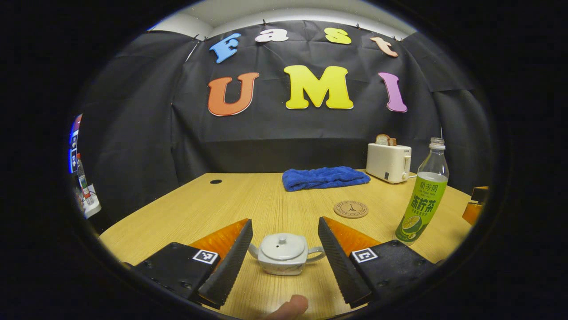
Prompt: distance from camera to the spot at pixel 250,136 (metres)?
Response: roughly 0.671 metres

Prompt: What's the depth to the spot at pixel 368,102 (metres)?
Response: roughly 0.581 metres

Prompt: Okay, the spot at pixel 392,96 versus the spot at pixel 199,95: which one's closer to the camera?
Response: the spot at pixel 392,96

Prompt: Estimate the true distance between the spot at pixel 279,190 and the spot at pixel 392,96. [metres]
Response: roughly 0.796 metres

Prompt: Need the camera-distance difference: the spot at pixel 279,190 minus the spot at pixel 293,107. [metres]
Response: roughly -0.164 metres

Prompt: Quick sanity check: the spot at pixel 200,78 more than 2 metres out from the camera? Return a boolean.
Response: false

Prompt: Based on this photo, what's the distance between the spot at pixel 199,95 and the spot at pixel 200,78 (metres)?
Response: roughly 0.157 metres

